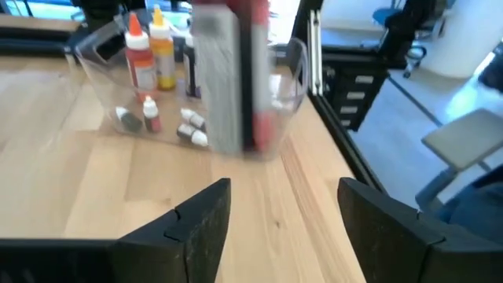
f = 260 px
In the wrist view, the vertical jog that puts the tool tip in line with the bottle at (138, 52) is 56 millimeters up.
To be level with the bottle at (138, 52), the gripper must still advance 266 millimeters.
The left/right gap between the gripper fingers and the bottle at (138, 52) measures 167 millimeters to the left.
